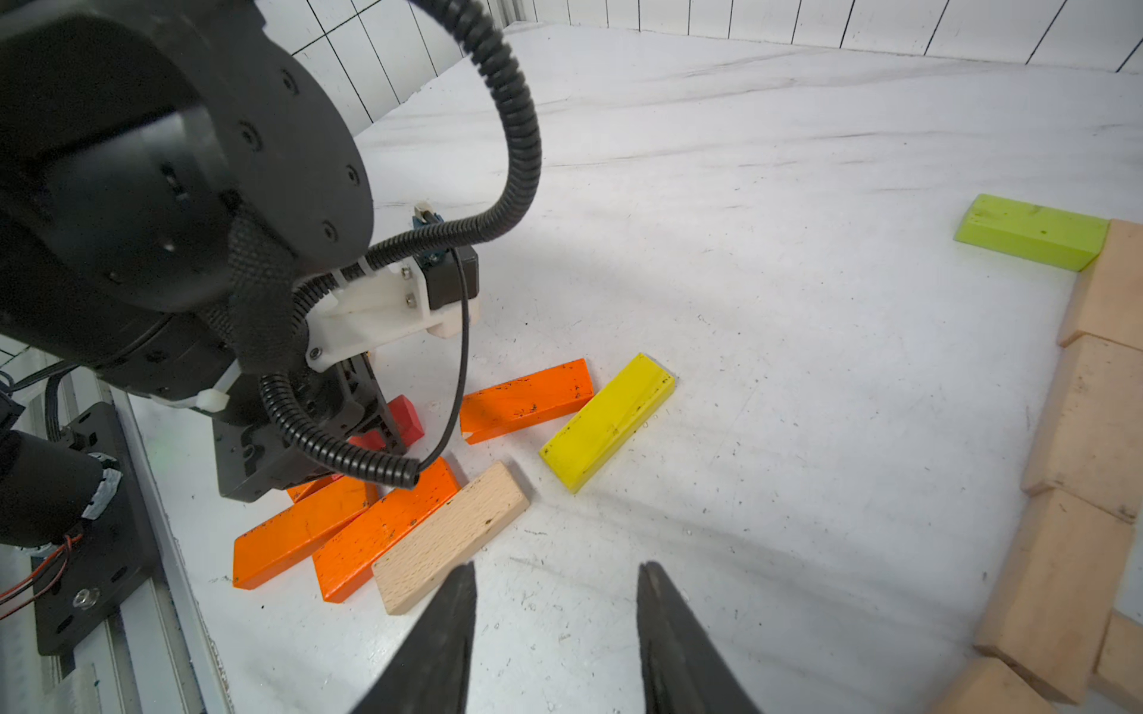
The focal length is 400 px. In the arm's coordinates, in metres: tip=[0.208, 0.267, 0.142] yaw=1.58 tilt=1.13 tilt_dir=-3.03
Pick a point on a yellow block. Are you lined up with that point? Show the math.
Yellow block: pixel (640, 388)
Spot straight below the gripper: (613, 636)
Gap right in the image ≈ 0.027 m
Gap up in the image ≈ 0.119 m
Image right, in the arm's axes = (cos(yaw), sin(yaw)) = (cos(1.58), sin(1.58)) = (-0.009, 1.000)
Image up, in the arm's axes = (-sin(yaw), cos(yaw)) = (-1.000, -0.009)
Move = gap right * image right + gap up * image up = 0.027 * (-0.009, 1.000) + 0.119 * (-1.000, -0.009) = (-0.119, 0.026) m
Target = tip + move = (0.208, 0.267) + (-0.119, 0.026) = (0.089, 0.293) m
Distance to move = sqrt((-0.119)^2 + 0.026^2) = 0.122 m
Lined up (within 0.02 m)? 0.122 >= 0.02, so no
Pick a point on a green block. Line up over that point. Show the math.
Green block: pixel (1030, 231)
Spot straight below the gripper: (613, 636)
Gap right in the image ≈ 0.268 m
Gap up in the image ≈ 0.189 m
Image right, in the arm's axes = (cos(yaw), sin(yaw)) = (cos(1.58), sin(1.58)) = (-0.009, 1.000)
Image up, in the arm's axes = (-sin(yaw), cos(yaw)) = (-1.000, -0.009)
Move = gap right * image right + gap up * image up = 0.268 * (-0.009, 1.000) + 0.189 * (-1.000, -0.009) = (-0.191, 0.266) m
Target = tip + move = (0.208, 0.267) + (-0.191, 0.266) = (0.017, 0.533) m
Distance to move = sqrt((-0.191)^2 + 0.266^2) = 0.327 m
Lined up before moving (within 0.02 m)? 0.327 >= 0.02, so no
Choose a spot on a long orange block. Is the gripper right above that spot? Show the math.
Long orange block: pixel (545, 395)
Spot straight below the gripper: (613, 636)
Gap right in the image ≈ -0.033 m
Gap up in the image ≈ 0.121 m
Image right, in the arm's axes = (cos(yaw), sin(yaw)) = (cos(1.58), sin(1.58)) = (-0.009, 1.000)
Image up, in the arm's axes = (-sin(yaw), cos(yaw)) = (-1.000, -0.009)
Move = gap right * image right + gap up * image up = -0.033 * (-0.009, 1.000) + 0.121 * (-1.000, -0.009) = (-0.121, -0.034) m
Target = tip + move = (0.208, 0.267) + (-0.121, -0.034) = (0.087, 0.233) m
Distance to move = sqrt((-0.121)^2 + (-0.034)^2) = 0.126 m
Lined up (within 0.02 m)? 0.126 >= 0.02, so no
